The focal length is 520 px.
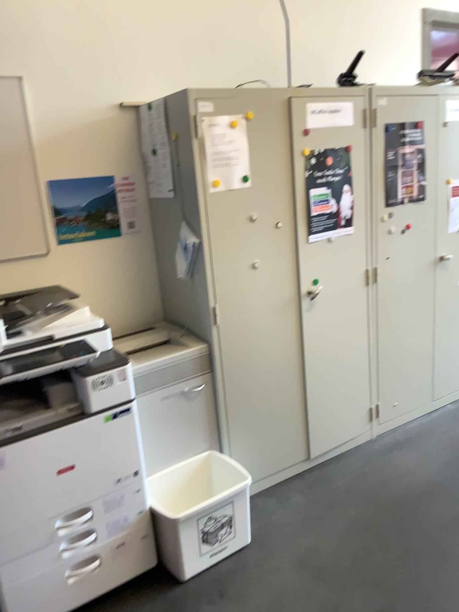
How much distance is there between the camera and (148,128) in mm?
2298

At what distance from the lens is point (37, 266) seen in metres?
2.36

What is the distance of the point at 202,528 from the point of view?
2106 mm

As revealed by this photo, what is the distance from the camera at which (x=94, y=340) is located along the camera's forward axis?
201cm

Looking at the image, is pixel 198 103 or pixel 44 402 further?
pixel 198 103

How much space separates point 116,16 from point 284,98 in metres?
0.85

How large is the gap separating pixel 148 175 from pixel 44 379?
3.44ft

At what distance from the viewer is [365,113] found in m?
2.64

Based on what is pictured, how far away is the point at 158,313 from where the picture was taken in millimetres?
2696

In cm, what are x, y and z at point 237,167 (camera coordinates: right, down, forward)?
(3, -60, 225)

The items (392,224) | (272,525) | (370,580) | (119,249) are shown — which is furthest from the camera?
(392,224)

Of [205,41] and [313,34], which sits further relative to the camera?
[313,34]

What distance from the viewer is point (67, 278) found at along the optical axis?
8.03 feet

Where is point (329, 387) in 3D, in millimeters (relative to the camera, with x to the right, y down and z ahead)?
(528, 432, 2796)

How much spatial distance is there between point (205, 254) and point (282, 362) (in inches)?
27.8

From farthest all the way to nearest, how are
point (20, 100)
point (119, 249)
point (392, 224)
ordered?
1. point (392, 224)
2. point (119, 249)
3. point (20, 100)

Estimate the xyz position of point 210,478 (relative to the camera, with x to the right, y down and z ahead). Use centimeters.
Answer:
(-9, 78, 238)

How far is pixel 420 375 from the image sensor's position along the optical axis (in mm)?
3214

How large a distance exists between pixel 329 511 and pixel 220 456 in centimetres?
57

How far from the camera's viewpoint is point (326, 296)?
2.67m

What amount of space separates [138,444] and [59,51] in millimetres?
1718

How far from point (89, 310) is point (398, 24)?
8.79 feet
